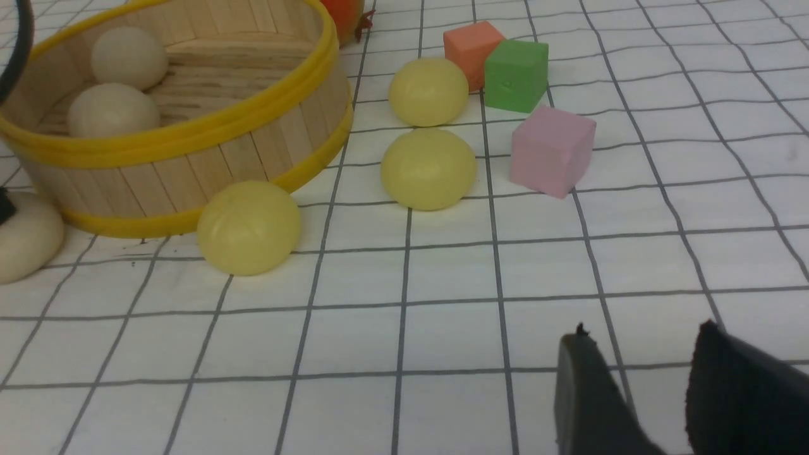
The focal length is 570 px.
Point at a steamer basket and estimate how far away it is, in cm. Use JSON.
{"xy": [273, 51], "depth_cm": 43.8}
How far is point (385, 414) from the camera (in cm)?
24.5
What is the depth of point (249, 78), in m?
0.42
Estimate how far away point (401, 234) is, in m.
0.33
